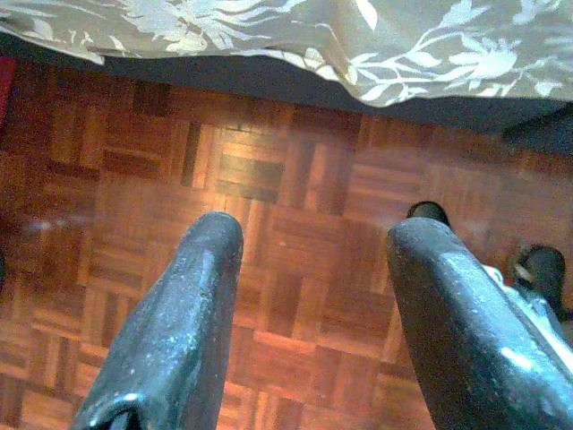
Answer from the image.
Checking the point at (235,169) against the point at (556,47), the one with less depth is the point at (556,47).
Straight-line distance, the point at (430,81) to the parquet floor at (268,180): 40 cm.
Of the two, the point at (430,81) and the parquet floor at (268,180), the one nearest the camera is the point at (430,81).
The z-distance from the camera to the point at (48,170) is 79 cm.
From where the picture was taken, the point at (212,37) is about 37 cm away.
The photo places the point at (326,139) at a depth of 69 cm.
